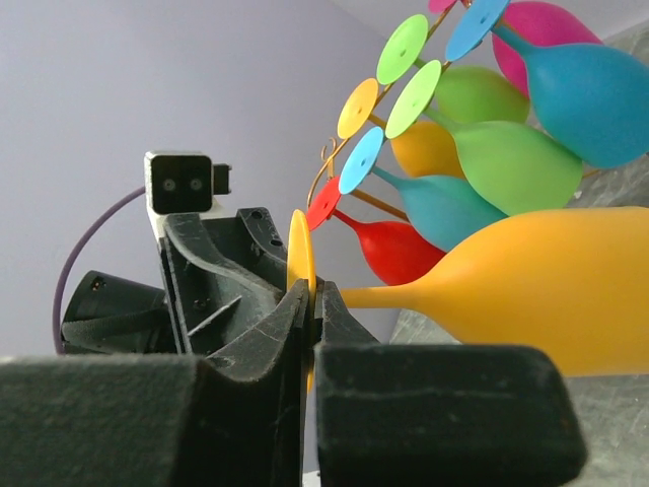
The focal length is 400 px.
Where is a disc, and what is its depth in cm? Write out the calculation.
Position in the image: (359, 106)
Endpoints: (343, 138), (373, 78)
Size in pixels = sqrt((373 - 343)**2 + (138 - 78)**2) = 67 px
Actual size ~ 7.4 cm
Distance from the camera = focal length * actual size / size in pixels = 400 * 7.4 / 67 = 44.2 cm
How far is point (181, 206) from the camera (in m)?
0.28
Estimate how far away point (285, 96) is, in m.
0.77
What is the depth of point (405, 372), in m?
0.03
